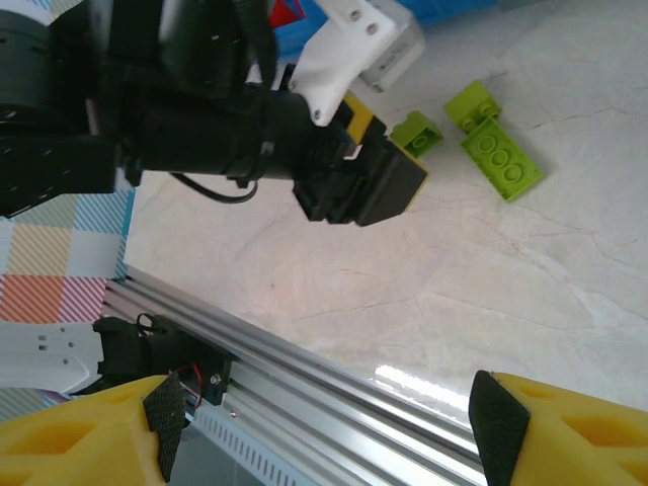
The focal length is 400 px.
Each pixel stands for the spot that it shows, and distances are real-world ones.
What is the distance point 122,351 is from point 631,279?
48.9 cm

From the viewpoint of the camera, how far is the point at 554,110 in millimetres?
289

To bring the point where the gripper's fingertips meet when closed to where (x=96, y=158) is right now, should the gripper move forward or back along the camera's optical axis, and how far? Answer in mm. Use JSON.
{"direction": "forward", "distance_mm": 86}

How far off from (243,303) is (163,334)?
0.132 m

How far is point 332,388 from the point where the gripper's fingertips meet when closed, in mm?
324

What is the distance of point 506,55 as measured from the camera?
0.316m

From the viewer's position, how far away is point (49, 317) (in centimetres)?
70.3

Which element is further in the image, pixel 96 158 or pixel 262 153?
pixel 262 153

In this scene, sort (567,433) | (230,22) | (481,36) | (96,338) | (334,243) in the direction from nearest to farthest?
1. (567,433)
2. (230,22)
3. (481,36)
4. (334,243)
5. (96,338)

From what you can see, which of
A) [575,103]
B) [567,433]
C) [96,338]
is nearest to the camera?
[567,433]

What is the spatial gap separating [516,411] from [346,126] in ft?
0.702

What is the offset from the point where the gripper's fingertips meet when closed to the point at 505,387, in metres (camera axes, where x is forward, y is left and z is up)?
(-0.014, -0.036, 0.007)

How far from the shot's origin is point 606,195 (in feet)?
0.866

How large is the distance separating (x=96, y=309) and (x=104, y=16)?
73.2cm

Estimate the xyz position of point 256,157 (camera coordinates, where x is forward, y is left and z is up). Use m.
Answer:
(0.227, 0.036, 0.050)

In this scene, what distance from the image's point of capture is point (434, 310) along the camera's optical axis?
1.098 ft

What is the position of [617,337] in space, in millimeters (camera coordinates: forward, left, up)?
(253, -191, -60)

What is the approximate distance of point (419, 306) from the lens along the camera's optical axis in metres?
0.344

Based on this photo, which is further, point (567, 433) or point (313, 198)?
point (313, 198)

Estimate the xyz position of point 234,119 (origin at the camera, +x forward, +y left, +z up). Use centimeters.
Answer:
(21.0, 4.5, 6.6)

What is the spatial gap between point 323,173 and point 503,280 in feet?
0.541

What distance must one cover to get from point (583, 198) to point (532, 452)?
0.260 m

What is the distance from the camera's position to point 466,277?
32.0 centimetres

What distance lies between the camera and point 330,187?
0.803 ft

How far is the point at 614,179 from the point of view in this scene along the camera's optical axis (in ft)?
0.860

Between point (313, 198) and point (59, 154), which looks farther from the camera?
point (313, 198)

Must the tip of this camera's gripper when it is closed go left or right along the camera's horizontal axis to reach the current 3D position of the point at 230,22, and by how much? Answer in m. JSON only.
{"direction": "left", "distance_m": 0.038}
